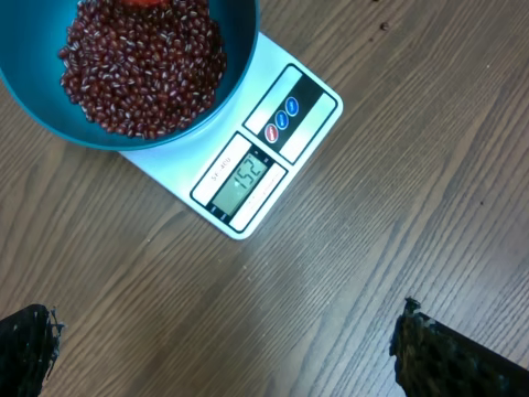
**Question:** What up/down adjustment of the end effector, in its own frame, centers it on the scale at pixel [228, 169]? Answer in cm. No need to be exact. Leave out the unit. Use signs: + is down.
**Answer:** 4

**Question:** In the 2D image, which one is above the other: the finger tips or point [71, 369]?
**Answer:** the finger tips

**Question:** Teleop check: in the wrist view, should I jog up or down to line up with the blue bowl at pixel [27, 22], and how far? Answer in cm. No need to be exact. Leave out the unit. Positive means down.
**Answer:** -7

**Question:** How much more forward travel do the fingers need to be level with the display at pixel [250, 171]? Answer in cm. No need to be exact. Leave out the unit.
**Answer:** 21

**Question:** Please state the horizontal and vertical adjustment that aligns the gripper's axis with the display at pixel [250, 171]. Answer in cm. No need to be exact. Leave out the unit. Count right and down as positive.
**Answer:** [2, 4]

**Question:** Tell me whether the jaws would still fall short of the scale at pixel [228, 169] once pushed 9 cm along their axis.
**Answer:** yes

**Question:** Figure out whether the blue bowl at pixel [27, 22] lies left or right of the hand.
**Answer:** left

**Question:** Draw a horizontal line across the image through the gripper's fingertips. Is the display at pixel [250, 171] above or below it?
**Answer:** above

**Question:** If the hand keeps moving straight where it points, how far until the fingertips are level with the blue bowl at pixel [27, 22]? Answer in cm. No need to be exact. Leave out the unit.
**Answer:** 20

